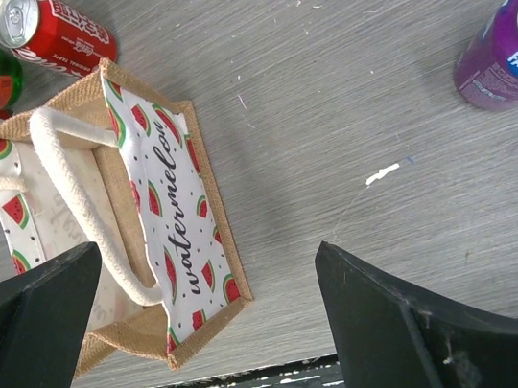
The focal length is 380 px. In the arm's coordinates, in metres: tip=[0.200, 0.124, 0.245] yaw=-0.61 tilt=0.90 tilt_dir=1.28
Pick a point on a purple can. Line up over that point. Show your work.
Purple can: pixel (489, 71)
Spot straight below the gripper: (300, 217)
Gap right in the picture ≈ 0.133 m
Gap up in the picture ≈ 0.103 m
Picture right, in the arm's axes = (cos(yaw), sin(yaw)) = (cos(-0.61), sin(-0.61)) = (0.820, -0.573)
Picture up, in the arm's axes = (-sin(yaw), cos(yaw)) = (0.573, 0.820)
Move = gap right × picture right + gap up × picture up = 0.133 × (0.820, -0.573) + 0.103 × (0.573, 0.820) = (0.168, 0.008) m
New position = tip + move = (0.200, 0.124) + (0.168, 0.008) = (0.368, 0.132) m
Length of the move = √(0.168² + 0.008²) = 0.168 m
Lined up to begin with (within 0.02 m)? 0.168 ≥ 0.02, so no
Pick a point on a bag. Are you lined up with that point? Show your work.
Bag: pixel (176, 264)
Spot straight below the gripper: (300, 217)
Gap right in the picture ≈ -0.083 m
Gap up in the picture ≈ -0.033 m
Picture right, in the arm's axes = (cos(yaw), sin(yaw)) = (cos(-0.61), sin(-0.61)) = (0.820, -0.573)
Picture up, in the arm's axes = (-sin(yaw), cos(yaw)) = (0.573, 0.820)
Move = gap right × picture right + gap up × picture up = -0.083 × (0.820, -0.573) + (-0.033) × (0.573, 0.820) = (-0.087, 0.020) m
New position = tip + move = (0.200, 0.124) + (-0.087, 0.020) = (0.113, 0.144) m
Length of the move = √((-0.087)² + 0.020²) = 0.089 m
Lined up (within 0.02 m)? 0.089 ≥ 0.02, so no
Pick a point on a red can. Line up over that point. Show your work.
Red can: pixel (46, 33)
Spot straight below the gripper: (300, 217)
Gap right in the picture ≈ -0.203 m
Gap up in the picture ≈ 0.167 m
Picture right, in the arm's axes = (cos(yaw), sin(yaw)) = (cos(-0.61), sin(-0.61)) = (0.820, -0.573)
Picture up, in the arm's axes = (-sin(yaw), cos(yaw)) = (0.573, 0.820)
Move = gap right × picture right + gap up × picture up = -0.203 × (0.820, -0.573) + 0.167 × (0.573, 0.820) = (-0.071, 0.253) m
New position = tip + move = (0.200, 0.124) + (-0.071, 0.253) = (0.129, 0.377) m
Length of the move = √((-0.071)² + 0.253²) = 0.263 m
Lined up to begin with (within 0.02 m)? 0.263 ≥ 0.02, so no
